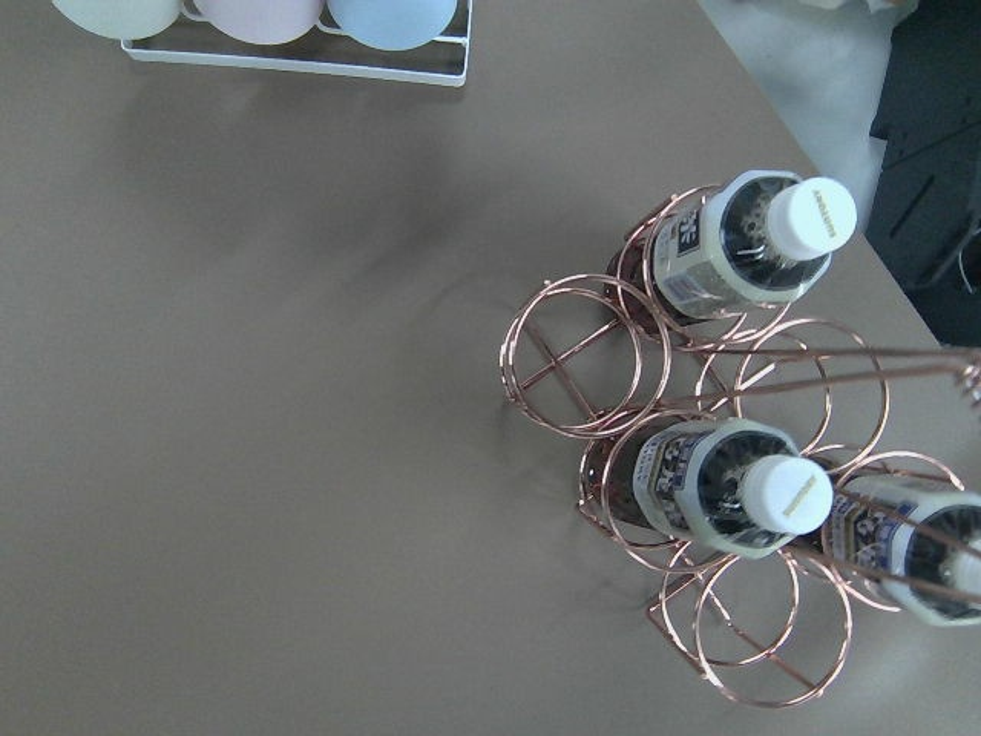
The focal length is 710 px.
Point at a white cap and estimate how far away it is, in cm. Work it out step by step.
Position in the image: (813, 215)
Opposite edges: (796, 184), (825, 253)
Span in pixels = √((825 − 796)² + (253 − 184)²) = 75 px
Physical span ≈ 3.4 cm
Distance from the camera = focal length × physical span ÷ span in pixels = 710 × 3.4 ÷ 75 = 32.2 cm
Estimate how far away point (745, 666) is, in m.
0.489
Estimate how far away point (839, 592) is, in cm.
49.5
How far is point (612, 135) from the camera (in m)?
0.499
